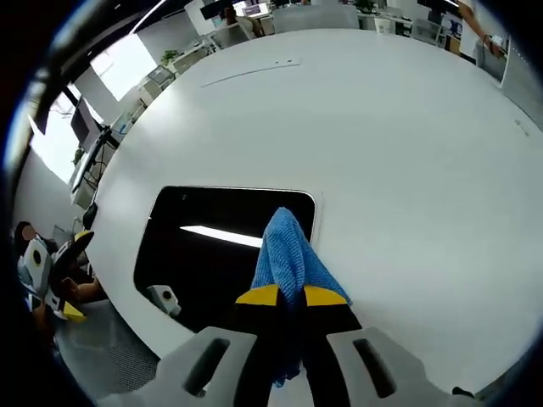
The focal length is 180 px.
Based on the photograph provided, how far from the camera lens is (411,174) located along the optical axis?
0.478 feet

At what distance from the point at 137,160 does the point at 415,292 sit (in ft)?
1.762

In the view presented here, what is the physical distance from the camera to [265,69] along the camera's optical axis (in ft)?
1.126

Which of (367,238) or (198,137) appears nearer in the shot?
(367,238)

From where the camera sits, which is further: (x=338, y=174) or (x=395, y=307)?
(x=338, y=174)

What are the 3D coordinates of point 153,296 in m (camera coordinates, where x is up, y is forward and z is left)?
(-0.108, 0.154, 0.153)

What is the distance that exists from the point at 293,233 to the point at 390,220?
3.54 inches

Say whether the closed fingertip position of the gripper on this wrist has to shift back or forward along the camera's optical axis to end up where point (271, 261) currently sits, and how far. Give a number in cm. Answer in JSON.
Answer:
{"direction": "back", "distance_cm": 2.2}

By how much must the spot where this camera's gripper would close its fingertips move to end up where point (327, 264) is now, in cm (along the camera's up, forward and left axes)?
(0.9, 0.6, -2.5)

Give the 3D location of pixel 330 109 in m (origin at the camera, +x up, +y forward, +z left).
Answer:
(0.133, 0.213, -0.067)

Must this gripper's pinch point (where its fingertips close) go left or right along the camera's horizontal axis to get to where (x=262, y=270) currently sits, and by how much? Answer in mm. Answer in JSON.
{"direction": "left", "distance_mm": 24}

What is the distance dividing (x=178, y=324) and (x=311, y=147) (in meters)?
0.245

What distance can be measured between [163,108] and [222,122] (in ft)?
1.363

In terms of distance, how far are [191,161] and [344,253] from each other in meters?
0.237

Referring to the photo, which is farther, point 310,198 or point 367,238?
point 310,198

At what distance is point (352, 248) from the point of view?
0.133 m

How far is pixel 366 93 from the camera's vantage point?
0.709 feet

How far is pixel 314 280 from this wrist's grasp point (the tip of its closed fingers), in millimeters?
27

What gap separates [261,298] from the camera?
85 millimetres

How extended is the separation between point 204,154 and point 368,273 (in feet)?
0.812

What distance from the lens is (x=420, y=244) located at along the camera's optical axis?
117 mm

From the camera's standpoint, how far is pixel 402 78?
223 mm

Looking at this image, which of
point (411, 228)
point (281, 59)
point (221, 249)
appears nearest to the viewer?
point (411, 228)

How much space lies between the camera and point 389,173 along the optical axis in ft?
0.500

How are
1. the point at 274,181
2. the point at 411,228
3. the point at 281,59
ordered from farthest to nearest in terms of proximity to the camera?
1. the point at 281,59
2. the point at 274,181
3. the point at 411,228

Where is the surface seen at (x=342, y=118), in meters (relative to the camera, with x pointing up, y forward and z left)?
(0.114, 0.200, -0.079)

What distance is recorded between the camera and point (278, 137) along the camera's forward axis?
20.9cm
